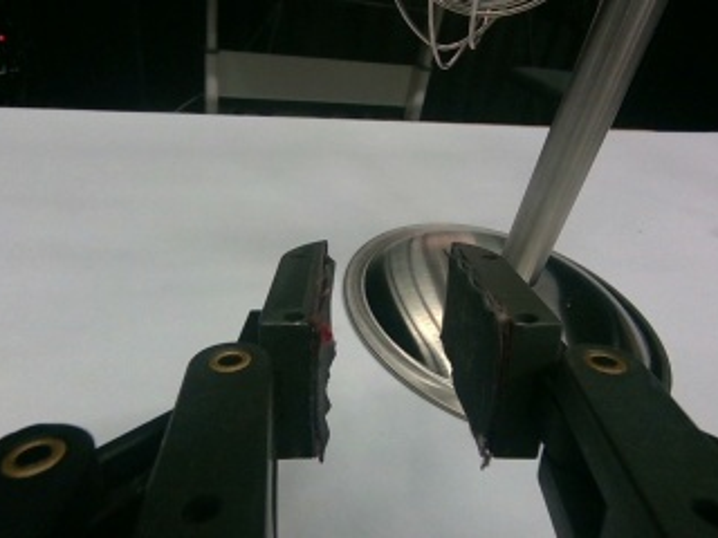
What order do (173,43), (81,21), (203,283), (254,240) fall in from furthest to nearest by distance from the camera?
(173,43) → (81,21) → (254,240) → (203,283)

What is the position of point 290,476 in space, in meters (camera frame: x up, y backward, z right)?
(-0.062, -0.145, -0.021)

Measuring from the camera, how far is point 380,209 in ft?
0.976

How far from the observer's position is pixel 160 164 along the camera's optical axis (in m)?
0.297

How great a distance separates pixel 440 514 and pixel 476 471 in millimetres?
21

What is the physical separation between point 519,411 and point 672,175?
462 mm

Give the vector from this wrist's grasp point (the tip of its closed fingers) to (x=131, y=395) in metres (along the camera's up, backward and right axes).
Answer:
(-0.034, -0.044, -0.081)

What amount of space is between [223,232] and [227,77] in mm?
1439

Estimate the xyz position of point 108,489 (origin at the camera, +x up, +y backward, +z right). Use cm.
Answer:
(-2.8, -6.0, -3.1)

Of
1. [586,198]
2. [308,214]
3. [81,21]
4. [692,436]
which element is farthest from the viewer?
[81,21]

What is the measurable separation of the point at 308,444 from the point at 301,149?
0.299 m

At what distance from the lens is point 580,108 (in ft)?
0.573

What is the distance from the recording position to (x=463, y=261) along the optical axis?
3.88 inches

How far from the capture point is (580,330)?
8.55 inches

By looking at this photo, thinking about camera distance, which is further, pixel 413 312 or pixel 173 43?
pixel 173 43

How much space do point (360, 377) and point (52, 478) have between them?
13.6cm

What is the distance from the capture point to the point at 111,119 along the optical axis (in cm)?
34.2

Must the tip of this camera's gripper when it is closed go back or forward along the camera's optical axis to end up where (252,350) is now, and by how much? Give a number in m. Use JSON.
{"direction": "back", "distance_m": 0.040}

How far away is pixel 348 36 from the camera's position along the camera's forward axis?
1736 mm

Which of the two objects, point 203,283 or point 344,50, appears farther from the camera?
point 344,50

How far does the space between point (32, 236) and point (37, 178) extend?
0.060 metres

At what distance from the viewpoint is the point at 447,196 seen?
0.330 meters

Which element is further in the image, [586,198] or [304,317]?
[586,198]

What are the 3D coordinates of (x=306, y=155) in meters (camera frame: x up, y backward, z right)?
(0.080, -0.345, -0.038)

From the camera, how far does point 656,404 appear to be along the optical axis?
0.206 ft

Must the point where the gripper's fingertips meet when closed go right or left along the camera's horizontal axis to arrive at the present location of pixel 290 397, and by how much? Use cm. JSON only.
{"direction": "left", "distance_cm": 1.7}

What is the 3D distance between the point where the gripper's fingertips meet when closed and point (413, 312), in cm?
10.0
